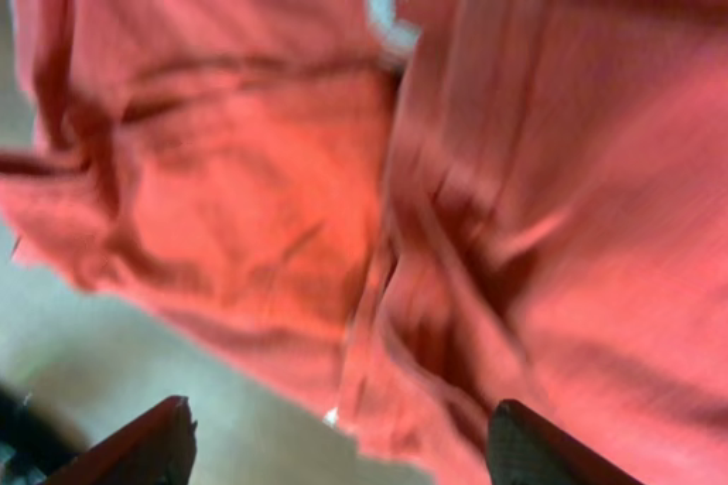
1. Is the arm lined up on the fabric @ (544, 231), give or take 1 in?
no
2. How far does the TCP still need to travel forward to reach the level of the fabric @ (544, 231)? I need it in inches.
1.2
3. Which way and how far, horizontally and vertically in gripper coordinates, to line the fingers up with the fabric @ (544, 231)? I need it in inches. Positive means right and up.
(1.9, 1.2)
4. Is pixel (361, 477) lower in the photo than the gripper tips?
yes
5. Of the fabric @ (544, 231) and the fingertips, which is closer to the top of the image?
the fabric @ (544, 231)
